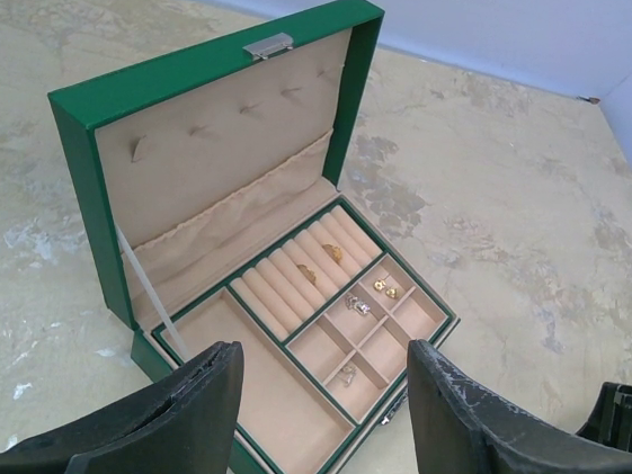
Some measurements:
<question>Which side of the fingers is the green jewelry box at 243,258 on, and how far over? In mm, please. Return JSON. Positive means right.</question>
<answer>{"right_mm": -77}</answer>
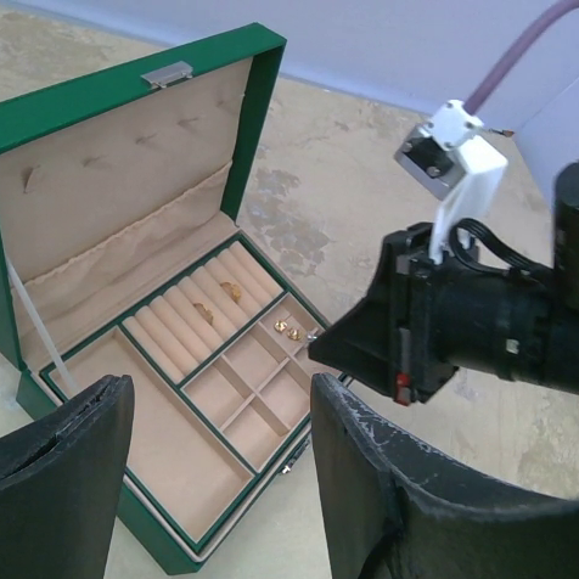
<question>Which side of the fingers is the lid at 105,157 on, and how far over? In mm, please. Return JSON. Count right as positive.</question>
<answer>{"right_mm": -75}</answer>
